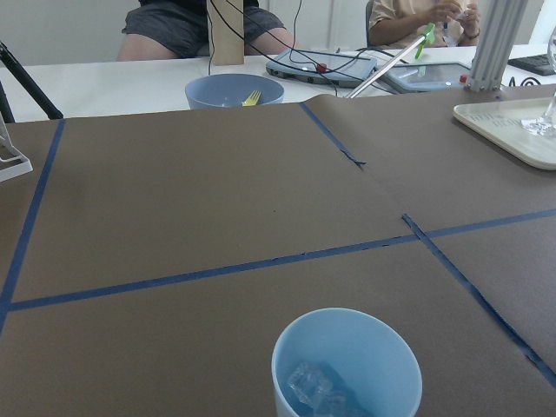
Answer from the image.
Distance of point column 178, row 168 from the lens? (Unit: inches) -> 21.0 in
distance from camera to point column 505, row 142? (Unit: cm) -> 60.4 cm
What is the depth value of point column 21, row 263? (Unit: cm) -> 37.8 cm
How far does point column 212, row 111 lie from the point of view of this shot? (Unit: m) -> 0.691 m
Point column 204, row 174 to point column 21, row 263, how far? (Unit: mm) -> 227 mm
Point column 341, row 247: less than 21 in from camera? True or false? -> true
